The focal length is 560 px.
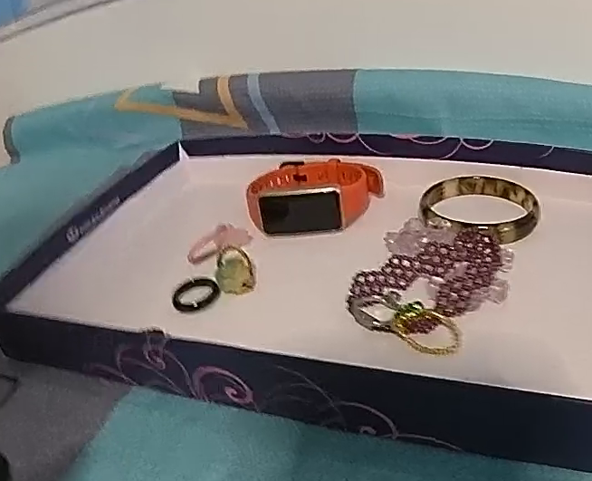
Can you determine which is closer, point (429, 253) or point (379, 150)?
point (429, 253)

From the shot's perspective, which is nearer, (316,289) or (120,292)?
(316,289)

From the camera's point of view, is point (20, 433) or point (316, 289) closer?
point (20, 433)

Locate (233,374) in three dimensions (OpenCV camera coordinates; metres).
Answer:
(-0.021, 0.043, 0.178)

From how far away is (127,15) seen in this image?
1.580 ft

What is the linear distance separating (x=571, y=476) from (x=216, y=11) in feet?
1.412

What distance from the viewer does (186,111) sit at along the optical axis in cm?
48.1

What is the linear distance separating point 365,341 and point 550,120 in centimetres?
23.1

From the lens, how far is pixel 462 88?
36.8cm

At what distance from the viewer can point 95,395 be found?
21.1 centimetres

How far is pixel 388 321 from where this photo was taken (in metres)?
0.211

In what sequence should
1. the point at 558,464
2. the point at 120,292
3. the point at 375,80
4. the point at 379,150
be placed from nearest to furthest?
the point at 558,464
the point at 120,292
the point at 379,150
the point at 375,80

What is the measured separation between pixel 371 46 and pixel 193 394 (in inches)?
11.92

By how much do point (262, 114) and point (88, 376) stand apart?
0.927ft

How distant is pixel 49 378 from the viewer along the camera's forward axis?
0.227 meters

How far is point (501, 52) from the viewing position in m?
0.357

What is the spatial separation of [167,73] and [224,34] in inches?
2.97

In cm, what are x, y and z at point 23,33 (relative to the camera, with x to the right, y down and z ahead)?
(-30.9, -24.9, 54.9)

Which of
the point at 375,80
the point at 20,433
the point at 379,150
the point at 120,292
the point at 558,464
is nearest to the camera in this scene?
the point at 558,464

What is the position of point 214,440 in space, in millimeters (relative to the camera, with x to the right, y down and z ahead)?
(-29, 67, 179)

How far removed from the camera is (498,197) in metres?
0.292

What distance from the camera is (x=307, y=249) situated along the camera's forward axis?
271 millimetres

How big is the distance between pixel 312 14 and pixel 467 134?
0.496ft
